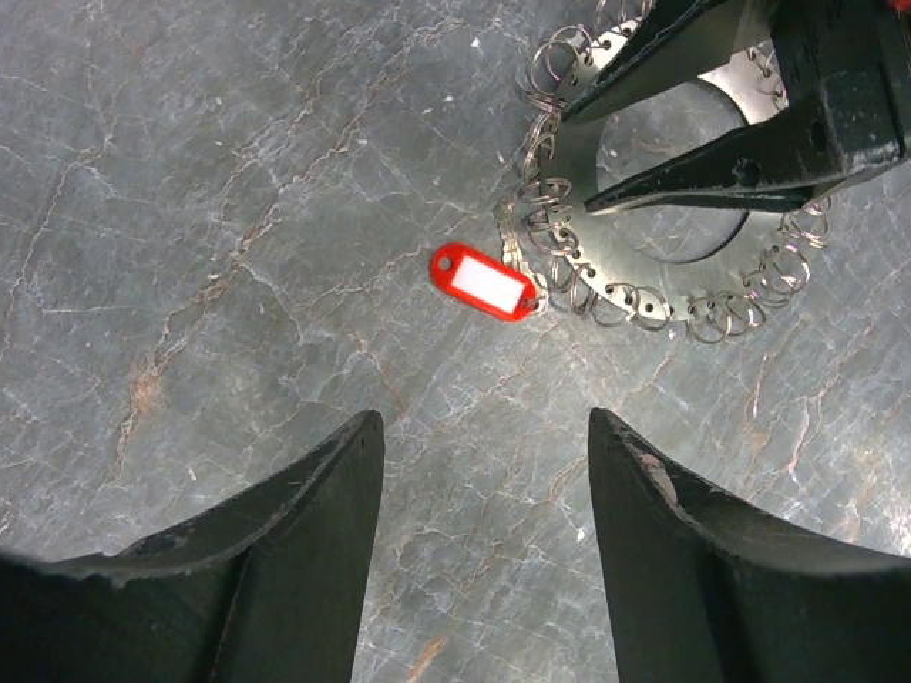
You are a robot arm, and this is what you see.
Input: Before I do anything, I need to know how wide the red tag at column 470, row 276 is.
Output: 0.021 m
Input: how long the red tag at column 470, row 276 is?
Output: I make the red tag at column 470, row 276 about 0.050 m.
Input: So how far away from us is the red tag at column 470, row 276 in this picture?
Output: The camera is 0.263 m from the red tag at column 470, row 276.
